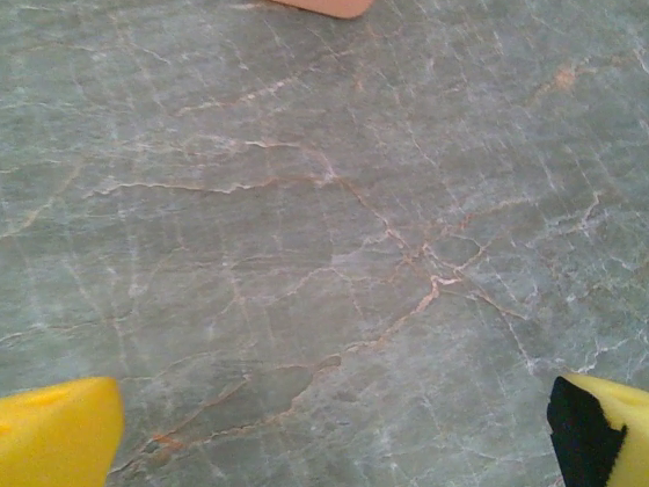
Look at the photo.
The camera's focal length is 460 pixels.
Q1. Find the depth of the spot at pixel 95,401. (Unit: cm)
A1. 8.9 centimetres

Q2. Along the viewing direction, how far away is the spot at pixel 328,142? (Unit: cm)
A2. 21.2 centimetres

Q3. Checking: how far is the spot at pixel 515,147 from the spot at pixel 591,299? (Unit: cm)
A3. 8.3 centimetres

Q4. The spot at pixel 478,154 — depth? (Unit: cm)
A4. 22.7 centimetres

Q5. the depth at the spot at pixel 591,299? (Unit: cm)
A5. 21.4 centimetres

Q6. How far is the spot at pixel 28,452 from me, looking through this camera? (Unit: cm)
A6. 7.1 centimetres

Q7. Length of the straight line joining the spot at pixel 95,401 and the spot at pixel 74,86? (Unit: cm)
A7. 16.0 centimetres

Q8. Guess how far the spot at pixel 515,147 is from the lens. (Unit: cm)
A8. 23.3 centimetres

